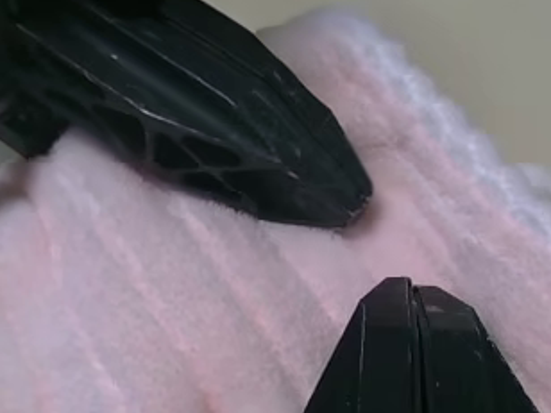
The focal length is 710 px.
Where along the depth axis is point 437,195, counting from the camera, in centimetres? 13.9cm from the camera.
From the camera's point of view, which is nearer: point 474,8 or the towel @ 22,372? The towel @ 22,372 is closest.
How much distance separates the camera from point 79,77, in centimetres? It's 13.5cm away.
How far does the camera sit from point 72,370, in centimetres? 12.6cm, roughly.
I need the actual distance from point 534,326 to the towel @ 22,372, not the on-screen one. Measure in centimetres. 9.2cm or so.
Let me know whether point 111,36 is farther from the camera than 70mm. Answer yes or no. yes
